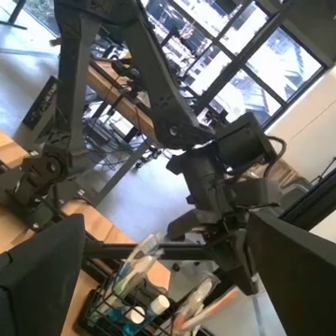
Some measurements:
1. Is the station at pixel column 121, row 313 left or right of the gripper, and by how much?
Left: 4.2 centimeters
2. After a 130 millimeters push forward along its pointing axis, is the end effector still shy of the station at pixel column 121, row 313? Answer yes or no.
Yes
